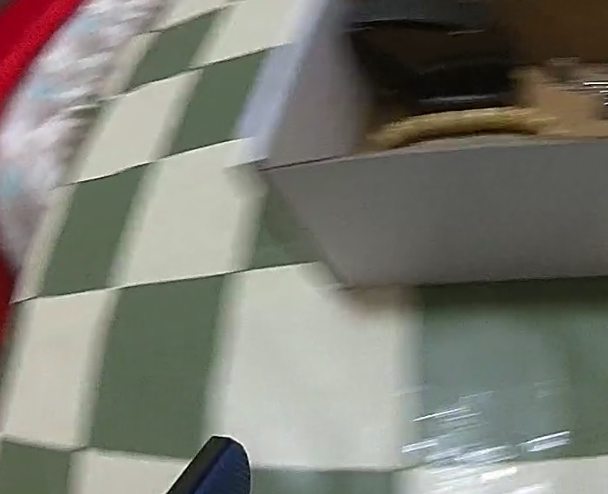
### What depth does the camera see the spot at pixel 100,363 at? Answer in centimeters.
23.5 cm

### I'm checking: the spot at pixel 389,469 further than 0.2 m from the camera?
no

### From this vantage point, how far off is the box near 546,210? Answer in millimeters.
136 mm

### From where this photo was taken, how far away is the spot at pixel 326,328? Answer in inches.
7.6 in

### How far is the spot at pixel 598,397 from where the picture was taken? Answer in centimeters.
14.0 cm

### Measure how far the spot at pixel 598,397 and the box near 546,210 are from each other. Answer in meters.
0.062 m

